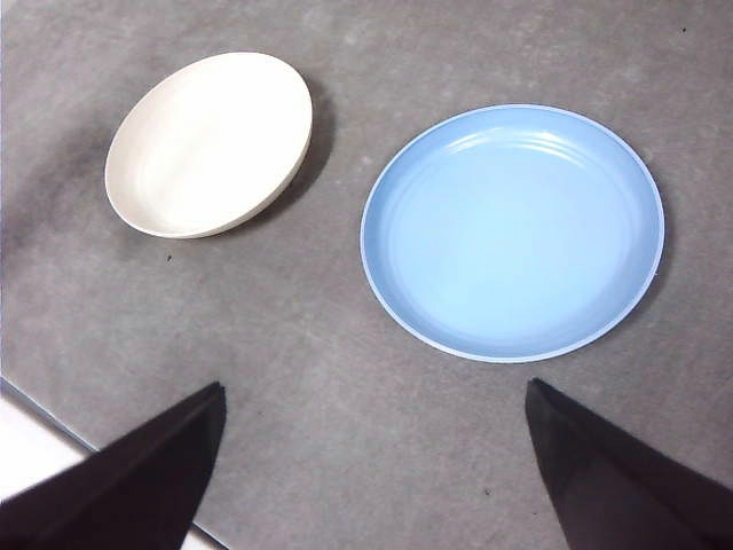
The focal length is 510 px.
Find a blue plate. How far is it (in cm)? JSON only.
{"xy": [512, 224], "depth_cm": 37.4}
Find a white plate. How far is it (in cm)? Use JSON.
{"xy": [212, 143], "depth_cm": 47.8}
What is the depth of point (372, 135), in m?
0.445
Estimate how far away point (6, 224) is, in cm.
51.5
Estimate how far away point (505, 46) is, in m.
0.451
